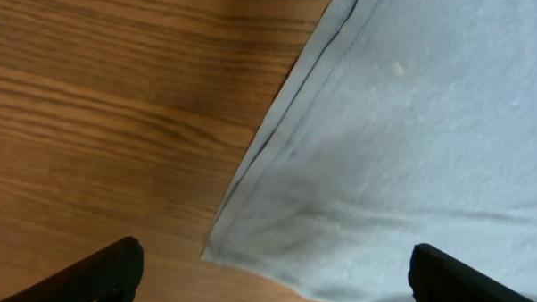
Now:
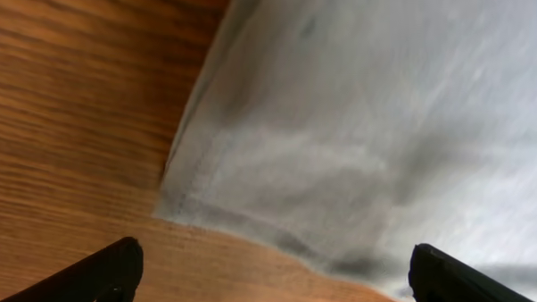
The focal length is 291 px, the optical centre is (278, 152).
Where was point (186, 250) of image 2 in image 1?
[219, 282]
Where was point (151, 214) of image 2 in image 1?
[198, 257]
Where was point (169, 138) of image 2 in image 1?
[214, 211]
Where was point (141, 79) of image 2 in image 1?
[202, 180]
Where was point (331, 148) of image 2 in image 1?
[307, 218]
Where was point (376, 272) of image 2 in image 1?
[343, 297]
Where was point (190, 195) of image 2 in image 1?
[224, 245]
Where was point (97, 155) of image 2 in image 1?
[171, 221]
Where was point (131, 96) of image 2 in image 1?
[195, 189]
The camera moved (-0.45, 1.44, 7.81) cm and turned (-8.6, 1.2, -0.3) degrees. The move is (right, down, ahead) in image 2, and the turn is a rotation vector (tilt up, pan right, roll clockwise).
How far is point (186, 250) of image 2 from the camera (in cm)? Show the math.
In image 1: (219, 282)
Lens distortion: small
Without the rotation = (219, 282) rotated by (8.6, -1.2, 0.3) degrees = (215, 233)
Shift in x = 215 - 186 = 29 px
Pixels from centre = 215 - 278 = -63 px
Depth = (focal length * move right - pixels from centre * move ahead) / shift = (291 * (-0.45) - (-63) * 7.81) / 29 = (-130.95 - (-492.03)) / 29 = 361.08 / 29 = 12.5 cm
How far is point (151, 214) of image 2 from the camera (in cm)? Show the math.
In image 1: (198, 257)
Lens distortion: small
Without the rotation = (198, 257) rotated by (8.6, -1.2, 0.3) degrees = (194, 210)
Shift in x = 194 - 151 = 43 px
Pixels from centre = 194 - 278 = -84 px
Depth = (focal length * move right - pixels from centre * move ahead) / shift = (291 * (-0.45) - (-84) * 7.81) / 43 = (-130.95 - (-656.04)) / 43 = 525.09 / 43 = 12.2 cm
